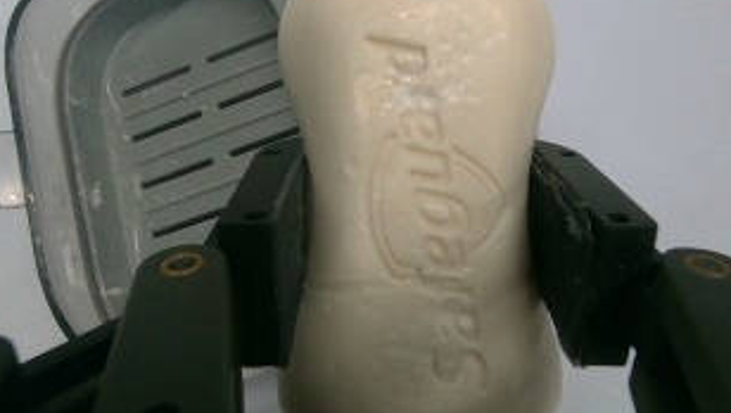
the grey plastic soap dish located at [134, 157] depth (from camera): 6.4 in.
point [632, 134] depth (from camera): 8.1 in.
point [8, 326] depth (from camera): 7.0 in.
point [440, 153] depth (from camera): 3.1 in.
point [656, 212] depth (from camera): 7.9 in.
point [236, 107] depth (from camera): 6.3 in.
